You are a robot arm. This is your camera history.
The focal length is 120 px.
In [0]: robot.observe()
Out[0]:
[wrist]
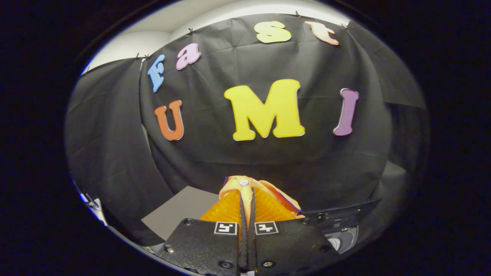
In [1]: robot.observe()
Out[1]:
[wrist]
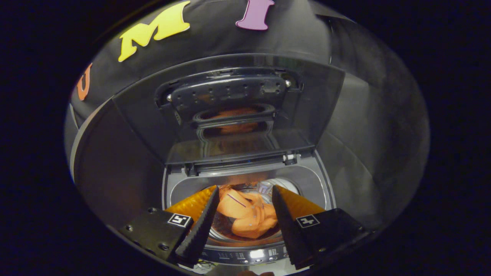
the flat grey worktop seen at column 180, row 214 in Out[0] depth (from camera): 11.0 inches
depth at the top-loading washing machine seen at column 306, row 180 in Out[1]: 10.4 inches
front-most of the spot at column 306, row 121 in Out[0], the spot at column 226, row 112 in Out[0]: the spot at column 306, row 121 in Out[0]
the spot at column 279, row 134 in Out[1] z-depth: 8.1 inches
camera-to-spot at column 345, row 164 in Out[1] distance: 19.5 inches
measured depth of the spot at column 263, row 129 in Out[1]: 7.5 inches
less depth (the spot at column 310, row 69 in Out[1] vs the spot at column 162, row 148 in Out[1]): the spot at column 310, row 69 in Out[1]
